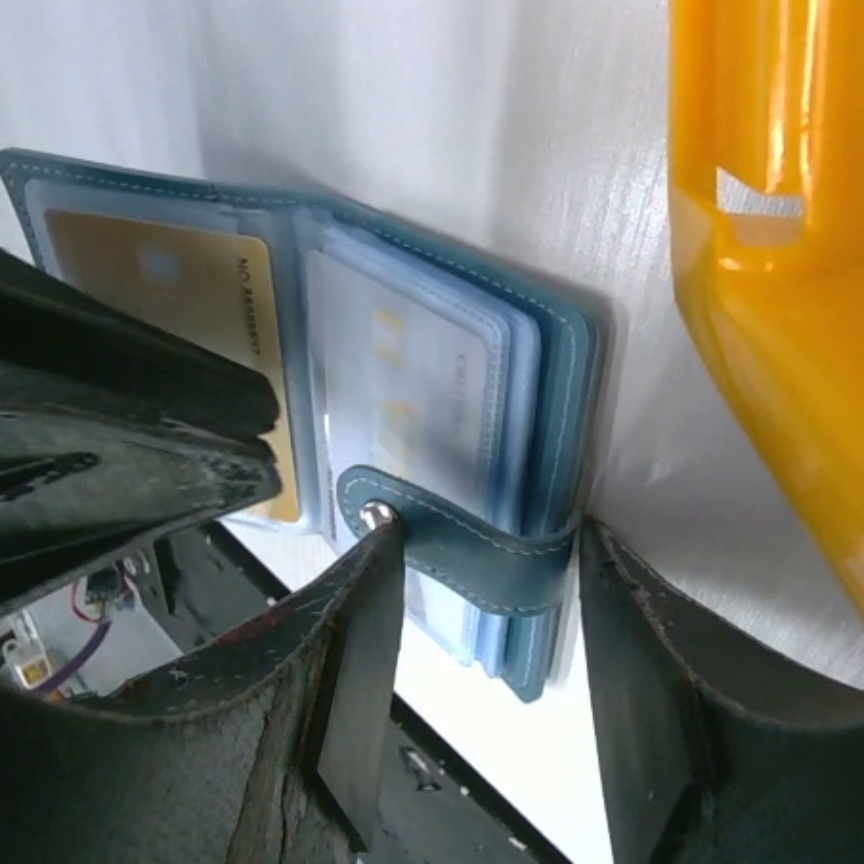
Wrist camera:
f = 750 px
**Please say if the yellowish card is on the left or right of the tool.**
Confirmed: left.

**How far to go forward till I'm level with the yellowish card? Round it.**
Roughly 5 cm ahead of the tips.

